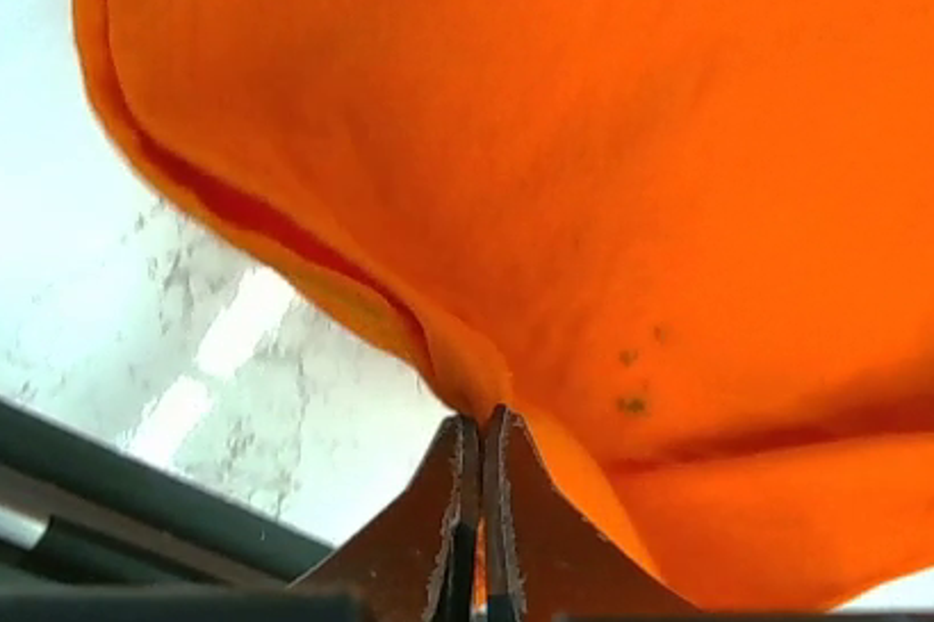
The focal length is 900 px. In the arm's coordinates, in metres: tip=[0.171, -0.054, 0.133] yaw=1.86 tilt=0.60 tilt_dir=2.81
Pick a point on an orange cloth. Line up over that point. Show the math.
Orange cloth: pixel (743, 126)
Going straight down, the gripper lands at: (333, 244)
Gap right in the image ~ 0.138 m
Gap up in the image ~ 0.021 m
Image right, in the arm's axes = (cos(yaw), sin(yaw)) = (cos(1.86), sin(1.86)) = (-0.285, 0.958)
Image up, in the arm's axes = (-sin(yaw), cos(yaw)) = (-0.958, -0.285)
Move = gap right * image right + gap up * image up = 0.138 * (-0.285, 0.958) + 0.021 * (-0.958, -0.285) = (-0.059, 0.126) m
Goal = tip + move = (0.171, -0.054) + (-0.059, 0.126) = (0.112, 0.072) m
Distance to move = sqrt((-0.059)**2 + 0.126**2) = 0.139 m
Lined up before moving (within 0.02 m)? 0.139 >= 0.02, so no
